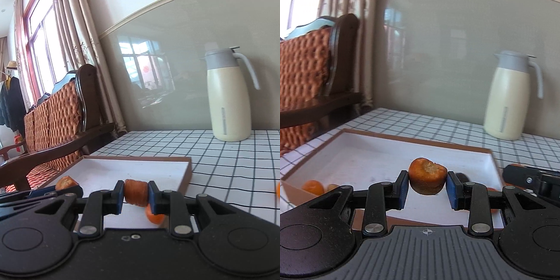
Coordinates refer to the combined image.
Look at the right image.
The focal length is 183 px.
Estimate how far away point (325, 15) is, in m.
0.624
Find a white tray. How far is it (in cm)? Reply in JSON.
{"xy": [360, 156], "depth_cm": 37.1}
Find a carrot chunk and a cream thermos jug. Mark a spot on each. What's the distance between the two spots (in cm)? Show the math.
Carrot chunk: at (427, 178), depth ≈ 13.6 cm
Cream thermos jug: at (509, 95), depth ≈ 48.8 cm
Gap across the image ≈ 27.6 cm
Depth gap = 48.8 − 13.6 = 35.2 cm
Straight-line distance = √(gap across the image² + depth gap²) = √(27.6² + 35.2²) = 44.7 cm
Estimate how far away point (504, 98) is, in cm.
49.7
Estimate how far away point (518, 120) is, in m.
0.511
